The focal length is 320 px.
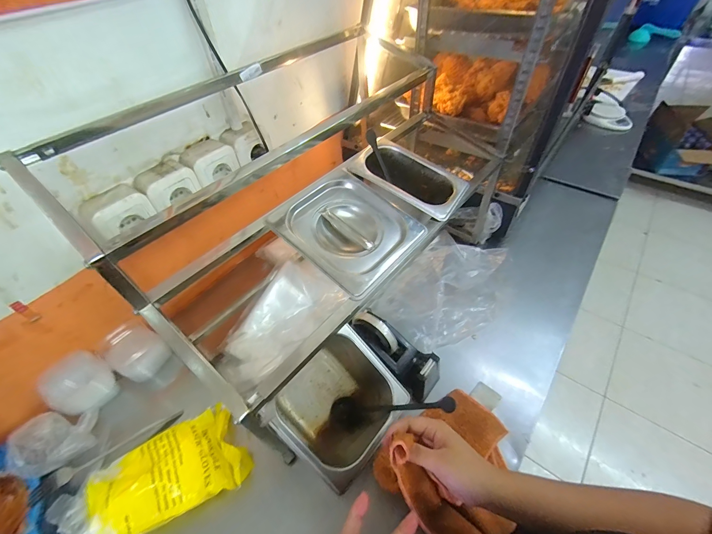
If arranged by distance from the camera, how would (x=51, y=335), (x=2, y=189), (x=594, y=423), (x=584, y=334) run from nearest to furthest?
(x=2, y=189) → (x=51, y=335) → (x=594, y=423) → (x=584, y=334)

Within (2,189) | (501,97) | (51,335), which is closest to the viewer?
(2,189)

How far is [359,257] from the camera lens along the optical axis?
0.437 m

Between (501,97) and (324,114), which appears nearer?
(501,97)

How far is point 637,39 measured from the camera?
58.35 inches

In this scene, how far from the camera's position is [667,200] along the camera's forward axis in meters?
2.018

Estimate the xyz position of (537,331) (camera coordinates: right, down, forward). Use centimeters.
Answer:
(35.2, 12.5, 61.8)

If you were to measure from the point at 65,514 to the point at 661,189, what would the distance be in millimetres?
2927

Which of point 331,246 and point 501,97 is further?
point 501,97

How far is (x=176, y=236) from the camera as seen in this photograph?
1.994ft

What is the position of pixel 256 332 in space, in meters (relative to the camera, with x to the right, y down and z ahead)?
(-0.188, 0.123, 0.602)

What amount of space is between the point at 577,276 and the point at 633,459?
0.981 meters

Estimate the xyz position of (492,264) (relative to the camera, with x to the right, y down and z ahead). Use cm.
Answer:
(25.5, -0.5, 59.4)

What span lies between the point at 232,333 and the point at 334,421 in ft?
0.826

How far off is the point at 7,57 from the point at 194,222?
12.77 inches

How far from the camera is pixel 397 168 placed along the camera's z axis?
1.884ft

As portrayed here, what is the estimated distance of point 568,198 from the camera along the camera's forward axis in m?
0.850

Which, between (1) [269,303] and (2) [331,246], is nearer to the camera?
(2) [331,246]

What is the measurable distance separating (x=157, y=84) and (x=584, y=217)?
36.35 inches

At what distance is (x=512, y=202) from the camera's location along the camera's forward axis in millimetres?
674

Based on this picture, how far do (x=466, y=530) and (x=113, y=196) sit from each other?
661mm

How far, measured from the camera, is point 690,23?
151.3 centimetres

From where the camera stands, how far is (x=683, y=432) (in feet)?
4.232
